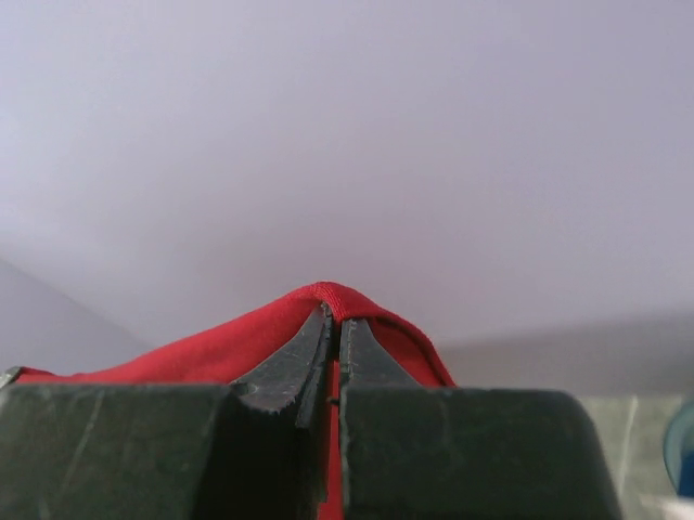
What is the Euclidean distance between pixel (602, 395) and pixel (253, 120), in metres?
0.548 m
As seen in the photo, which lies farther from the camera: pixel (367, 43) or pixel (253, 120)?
Pixel (253, 120)
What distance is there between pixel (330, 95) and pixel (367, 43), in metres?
0.052 m
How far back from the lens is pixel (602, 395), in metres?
0.558 m
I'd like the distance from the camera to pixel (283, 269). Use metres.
0.525 m
